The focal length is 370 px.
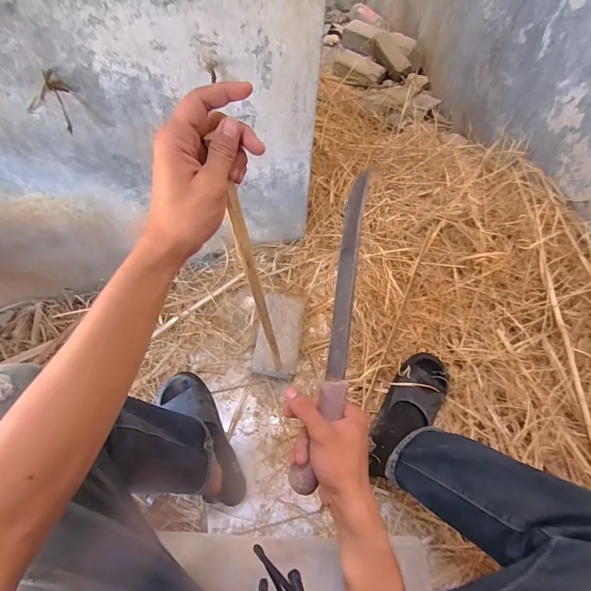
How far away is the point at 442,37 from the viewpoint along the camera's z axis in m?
1.336

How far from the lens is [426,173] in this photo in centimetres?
114.9

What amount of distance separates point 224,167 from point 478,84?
51.15 inches

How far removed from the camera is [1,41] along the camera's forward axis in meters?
0.509

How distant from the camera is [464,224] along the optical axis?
1.020 meters

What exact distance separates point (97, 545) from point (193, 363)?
553 mm

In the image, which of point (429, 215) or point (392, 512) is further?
point (429, 215)

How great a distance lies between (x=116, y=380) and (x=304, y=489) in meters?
0.235

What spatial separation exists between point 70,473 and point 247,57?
2.059ft

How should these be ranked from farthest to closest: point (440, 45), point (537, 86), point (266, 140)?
point (440, 45) → point (537, 86) → point (266, 140)

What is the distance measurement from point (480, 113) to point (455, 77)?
190 millimetres

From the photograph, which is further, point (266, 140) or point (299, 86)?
point (266, 140)

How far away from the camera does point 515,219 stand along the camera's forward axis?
1.003 metres

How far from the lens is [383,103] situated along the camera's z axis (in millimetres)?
1299

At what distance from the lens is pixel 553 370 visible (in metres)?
0.849

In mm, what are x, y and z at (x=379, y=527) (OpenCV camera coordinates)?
(82, 227, 357)

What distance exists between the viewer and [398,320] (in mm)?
937

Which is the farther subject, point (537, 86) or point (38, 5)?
point (537, 86)

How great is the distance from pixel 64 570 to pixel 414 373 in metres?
0.694

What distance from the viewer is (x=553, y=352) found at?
871mm

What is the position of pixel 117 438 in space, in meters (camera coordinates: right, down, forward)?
(-0.235, 0.188, 0.481)

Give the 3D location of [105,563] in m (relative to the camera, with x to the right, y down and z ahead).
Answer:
(-0.194, 0.272, 0.372)

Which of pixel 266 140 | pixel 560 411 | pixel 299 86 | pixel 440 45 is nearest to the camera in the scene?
pixel 299 86
